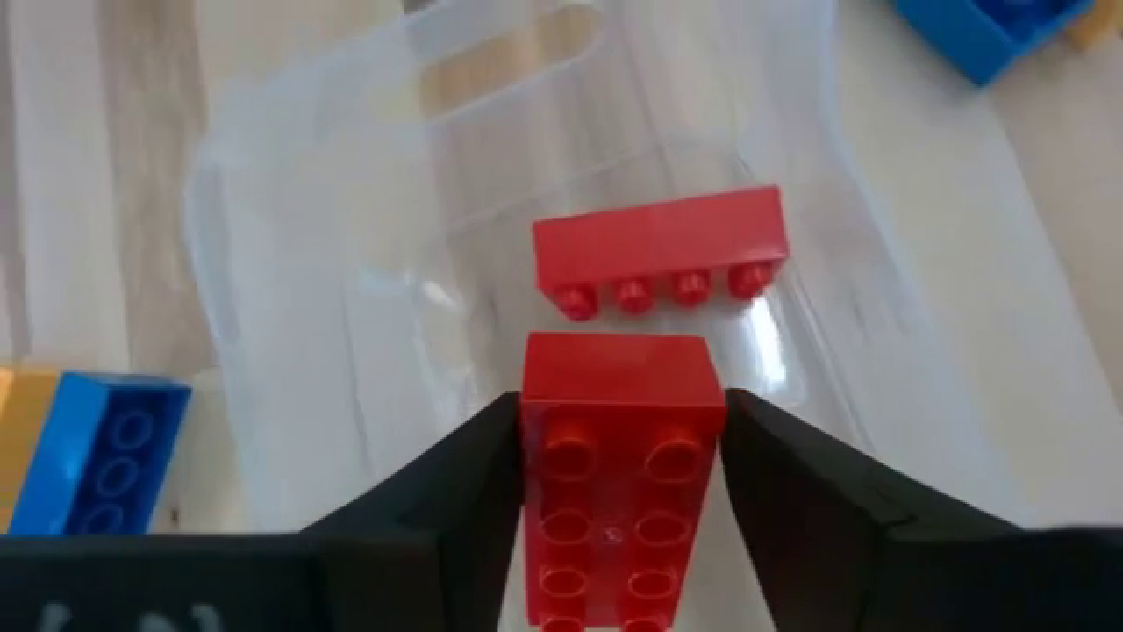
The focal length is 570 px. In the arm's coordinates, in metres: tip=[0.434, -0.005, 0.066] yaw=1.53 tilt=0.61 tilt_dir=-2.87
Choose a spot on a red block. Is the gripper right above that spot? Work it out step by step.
Red block: at (618, 466)
Spot straight below the gripper: (624, 415)
Offset right in the picture ≈ 0.000 m
Offset up in the picture ≈ -0.009 m
Picture right, in the arm's axes = (cos(yaw), sin(yaw)) = (cos(1.53), sin(1.53)) = (0.041, 0.999)
Picture up, in the arm's axes = (-sin(yaw), cos(yaw)) = (-0.999, 0.041)
Move = offset right · picture right + offset up · picture up = 0.000 · (0.041, 0.999) + (-0.009) · (-0.999, 0.041) = (0.009, 0.000) m
New position = tip + move = (0.434, -0.005) + (0.009, 0.000) = (0.443, -0.005) m
Length of the move = √(0.009² + 0.000²) = 0.009 m
Lined up (within 0.02 m)? 0.009 < 0.02, so yes
